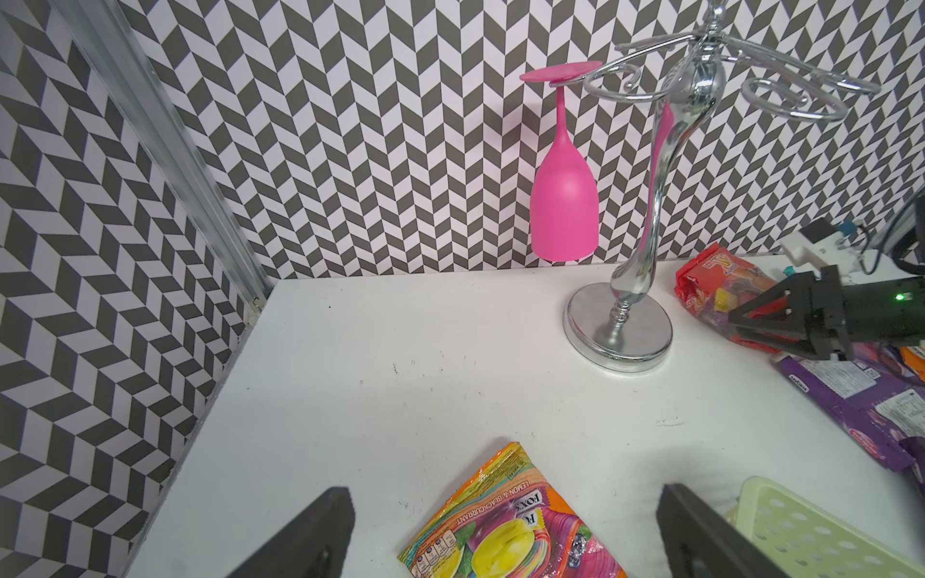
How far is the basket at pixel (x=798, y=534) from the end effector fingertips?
roughly 30.2 cm
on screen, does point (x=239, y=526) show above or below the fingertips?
below
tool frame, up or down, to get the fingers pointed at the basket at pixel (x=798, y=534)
down
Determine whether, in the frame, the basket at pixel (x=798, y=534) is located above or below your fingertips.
below
